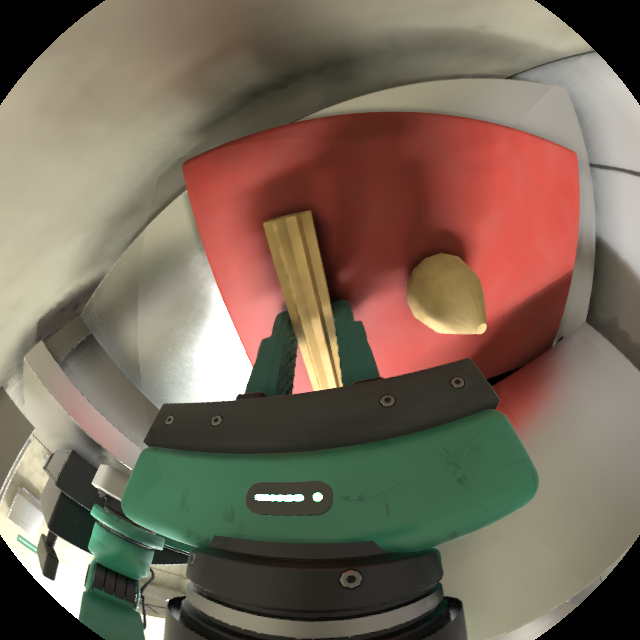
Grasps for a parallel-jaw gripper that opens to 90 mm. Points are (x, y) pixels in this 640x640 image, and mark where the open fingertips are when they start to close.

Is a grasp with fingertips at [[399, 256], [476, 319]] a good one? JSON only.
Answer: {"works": true}

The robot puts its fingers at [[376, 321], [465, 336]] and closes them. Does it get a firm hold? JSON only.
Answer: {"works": false, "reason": "slips"}

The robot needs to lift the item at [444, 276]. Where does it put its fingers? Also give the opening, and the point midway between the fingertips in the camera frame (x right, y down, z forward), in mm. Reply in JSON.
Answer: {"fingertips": [[382, 310], [501, 280]], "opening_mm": 81, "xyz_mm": [72, -14, 115]}

